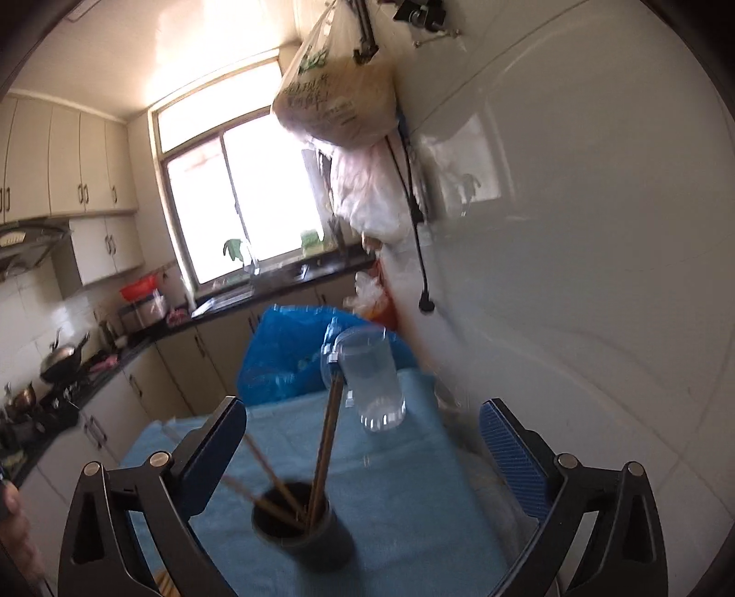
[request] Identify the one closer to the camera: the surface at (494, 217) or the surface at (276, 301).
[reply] The surface at (494, 217) is nearer the lens.
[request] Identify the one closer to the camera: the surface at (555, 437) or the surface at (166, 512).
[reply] The surface at (166, 512) is nearer the lens.
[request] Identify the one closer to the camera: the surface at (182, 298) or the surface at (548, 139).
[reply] The surface at (548, 139) is nearer the lens.
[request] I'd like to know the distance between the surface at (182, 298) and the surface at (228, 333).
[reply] roughly 786 millimetres
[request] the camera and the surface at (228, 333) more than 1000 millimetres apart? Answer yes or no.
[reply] yes
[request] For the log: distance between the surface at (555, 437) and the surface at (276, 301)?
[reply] 1374 millimetres
